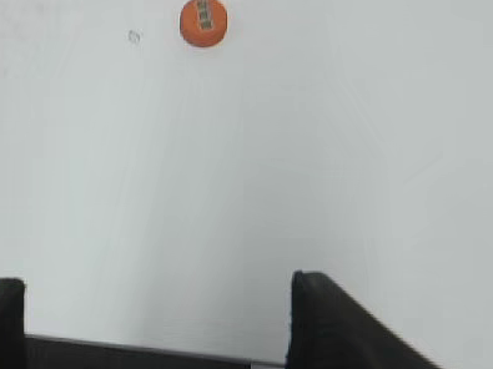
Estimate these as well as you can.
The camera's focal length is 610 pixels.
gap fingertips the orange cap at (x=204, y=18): 282 millimetres
